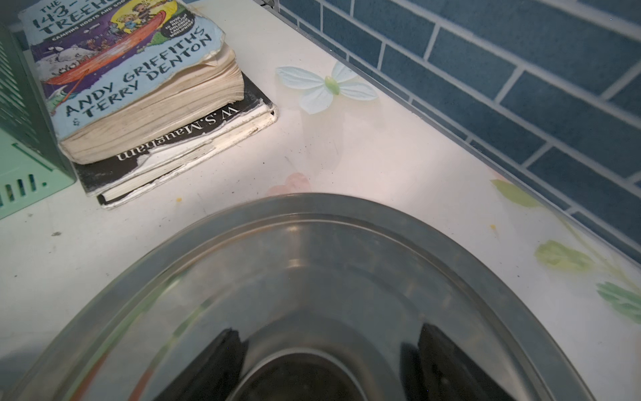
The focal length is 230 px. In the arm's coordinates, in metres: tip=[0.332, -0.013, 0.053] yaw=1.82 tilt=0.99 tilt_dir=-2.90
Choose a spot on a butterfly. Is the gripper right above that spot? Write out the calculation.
Butterfly: pixel (317, 98)
Spot straight below the gripper: (323, 340)
Error right in the picture ≈ -0.009 m
Error up in the picture ≈ 0.208 m
Picture right, in the arm's axes = (cos(yaw), sin(yaw)) = (cos(1.82), sin(1.82)) = (-0.247, 0.969)
Picture up, in the arm's axes = (-sin(yaw), cos(yaw)) = (-0.969, -0.247)
Move = error right × picture right + error up × picture up = -0.009 × (-0.247, 0.969) + 0.208 × (-0.969, -0.247) = (-0.199, -0.060) m
New position = tip + move = (0.332, -0.013) + (-0.199, -0.060) = (0.133, -0.073) m
Distance to move = √((-0.199)² + (-0.060)²) = 0.208 m
Lined up (within 0.02 m)? 0.208 ≥ 0.02, so no
